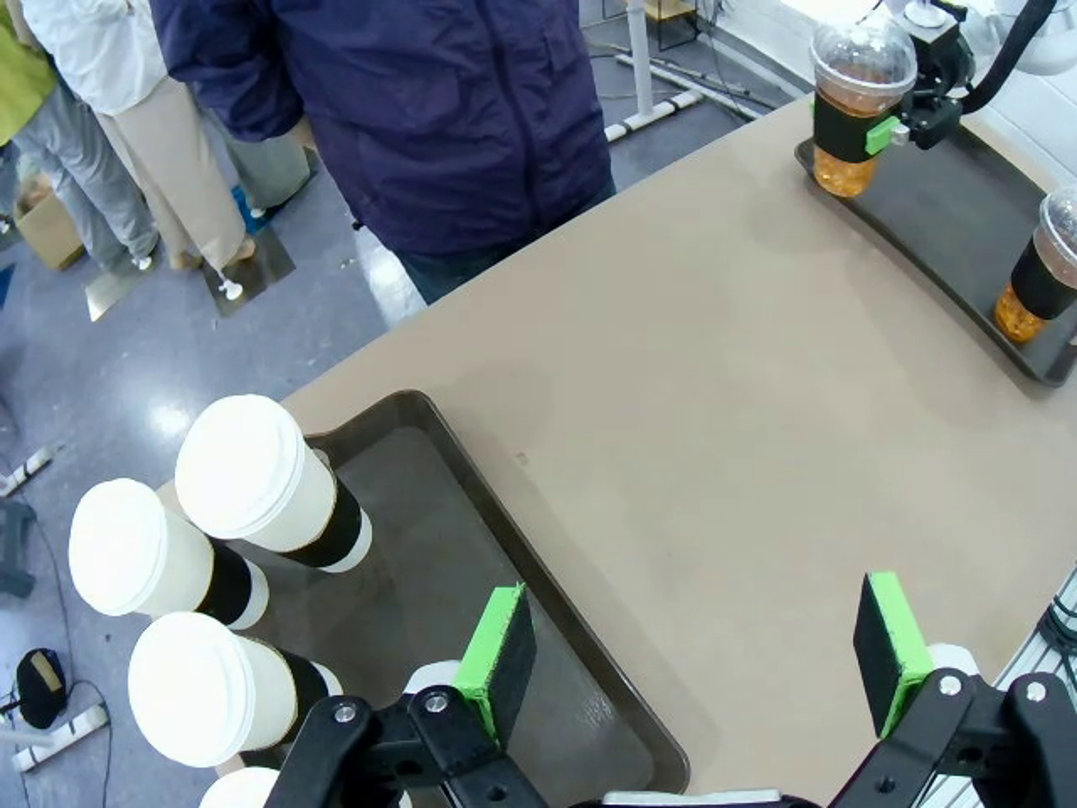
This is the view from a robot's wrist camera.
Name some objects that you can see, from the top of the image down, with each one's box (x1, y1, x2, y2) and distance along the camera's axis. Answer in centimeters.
dark brown tray: [840, 128, 1077, 387]; 56.8 cm
cardboard box: [15, 192, 84, 271]; 179.2 cm
dark brown tray: [244, 391, 688, 806]; 47.3 cm
white paper coffee cup: [175, 396, 372, 572]; 32.8 cm
white paper coffee cup: [69, 478, 269, 630]; 30.9 cm
white paper coffee cup: [128, 613, 342, 768]; 27.1 cm

